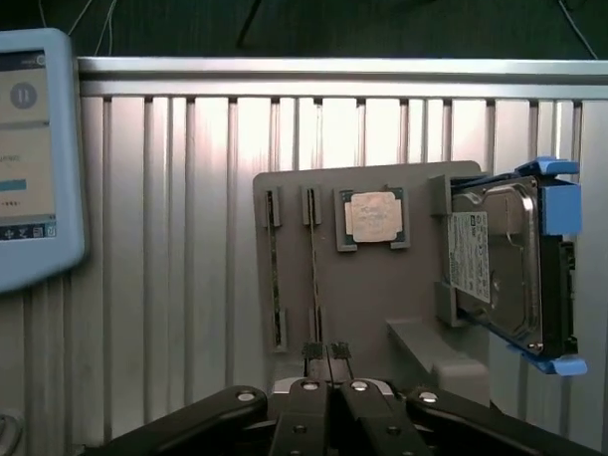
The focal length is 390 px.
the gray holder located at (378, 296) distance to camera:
359 mm
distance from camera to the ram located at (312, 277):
357 mm
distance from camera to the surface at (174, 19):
1182 mm
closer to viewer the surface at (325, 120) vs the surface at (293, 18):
the surface at (325, 120)
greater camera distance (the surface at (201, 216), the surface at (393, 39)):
the surface at (393, 39)
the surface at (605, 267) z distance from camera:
366 mm
